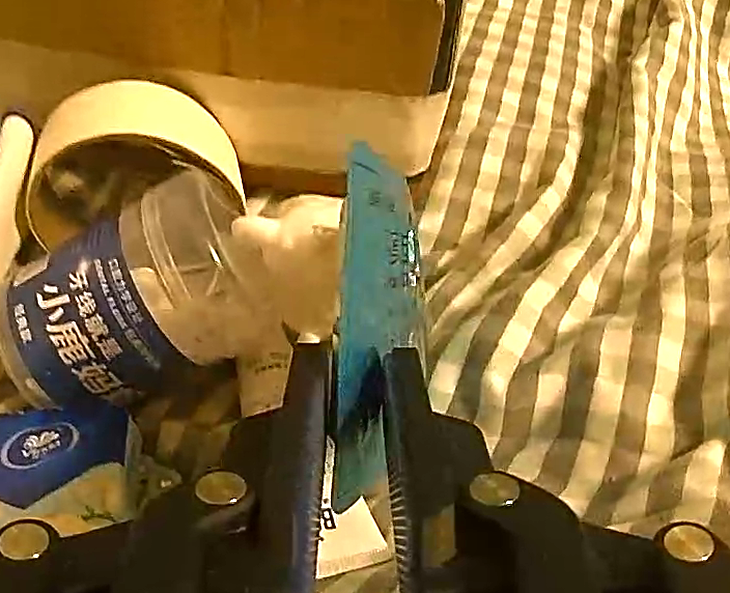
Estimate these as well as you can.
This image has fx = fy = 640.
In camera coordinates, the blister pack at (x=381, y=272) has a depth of 136 millimetres.
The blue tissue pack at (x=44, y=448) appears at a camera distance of 166 millimetres.
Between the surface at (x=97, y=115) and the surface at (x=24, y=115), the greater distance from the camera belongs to the surface at (x=24, y=115).
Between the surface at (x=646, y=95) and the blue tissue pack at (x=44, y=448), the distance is 302 millimetres.
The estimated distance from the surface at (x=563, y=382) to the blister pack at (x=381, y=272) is 85 millimetres.
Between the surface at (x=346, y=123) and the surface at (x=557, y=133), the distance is 117 millimetres.
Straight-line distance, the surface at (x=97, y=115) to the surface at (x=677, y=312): 206 millimetres.
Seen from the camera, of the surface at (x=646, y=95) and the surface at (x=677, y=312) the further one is the surface at (x=646, y=95).
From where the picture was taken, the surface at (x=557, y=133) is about 294 millimetres away.
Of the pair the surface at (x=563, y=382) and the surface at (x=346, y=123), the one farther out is the surface at (x=346, y=123).
